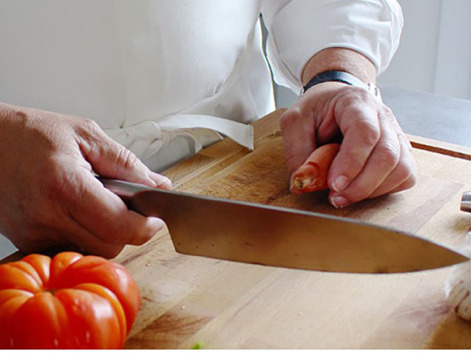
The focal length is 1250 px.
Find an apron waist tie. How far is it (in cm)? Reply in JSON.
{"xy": [179, 126], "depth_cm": 110.0}
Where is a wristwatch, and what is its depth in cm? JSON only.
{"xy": [341, 79], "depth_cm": 112.8}
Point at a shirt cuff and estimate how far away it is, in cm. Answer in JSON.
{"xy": [332, 30], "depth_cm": 116.7}
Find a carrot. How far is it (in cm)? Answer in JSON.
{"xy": [314, 170], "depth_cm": 104.2}
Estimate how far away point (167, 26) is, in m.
1.08
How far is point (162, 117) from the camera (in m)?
1.11
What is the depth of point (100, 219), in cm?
92.1
